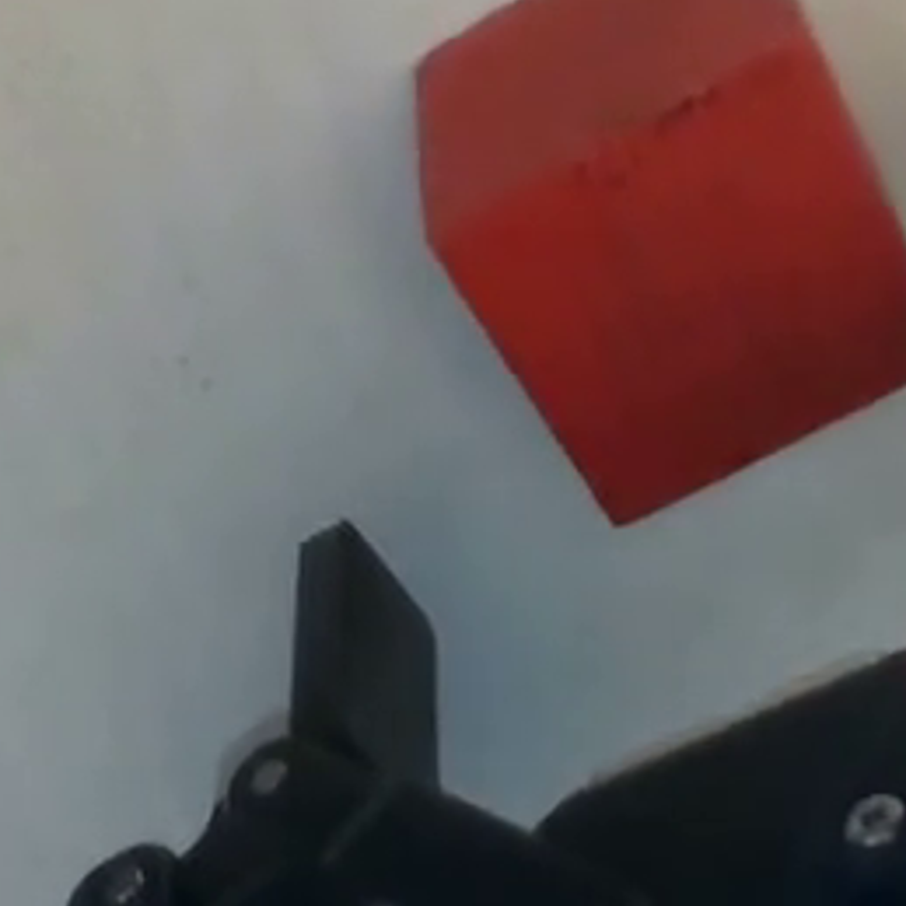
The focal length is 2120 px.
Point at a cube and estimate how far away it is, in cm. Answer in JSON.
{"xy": [676, 197], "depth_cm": 24.3}
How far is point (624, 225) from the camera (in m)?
0.245
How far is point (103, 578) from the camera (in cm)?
33.6
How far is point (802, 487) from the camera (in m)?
0.330
